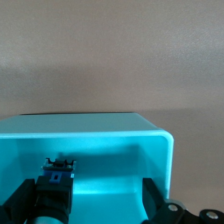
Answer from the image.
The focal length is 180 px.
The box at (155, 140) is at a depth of 136 mm.
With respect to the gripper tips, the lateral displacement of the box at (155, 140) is 51 mm to the right.
